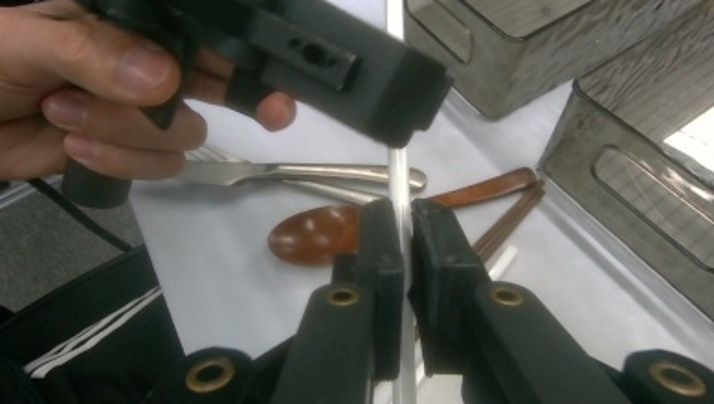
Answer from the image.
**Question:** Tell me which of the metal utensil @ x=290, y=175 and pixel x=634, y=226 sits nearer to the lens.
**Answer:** Should be pixel x=634, y=226.

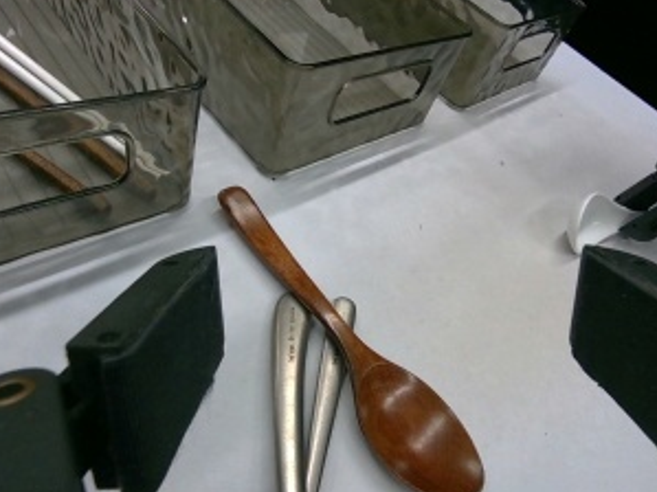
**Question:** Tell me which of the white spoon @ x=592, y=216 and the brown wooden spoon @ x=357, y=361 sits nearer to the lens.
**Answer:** Should be the brown wooden spoon.

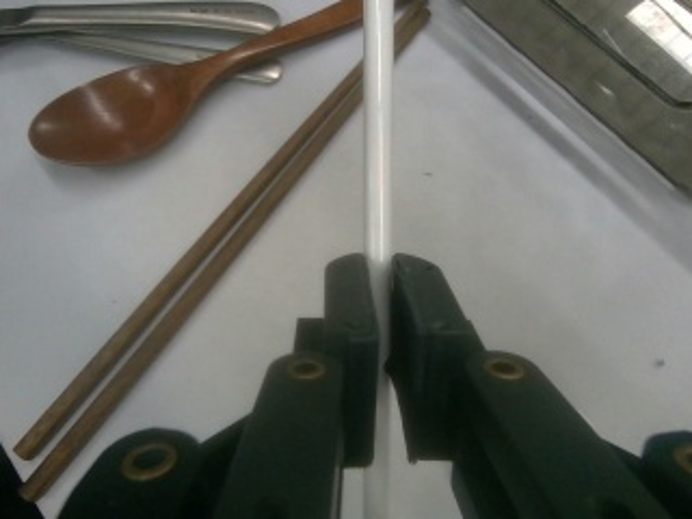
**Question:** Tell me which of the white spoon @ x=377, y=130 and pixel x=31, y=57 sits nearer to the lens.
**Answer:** Should be the white spoon @ x=377, y=130.

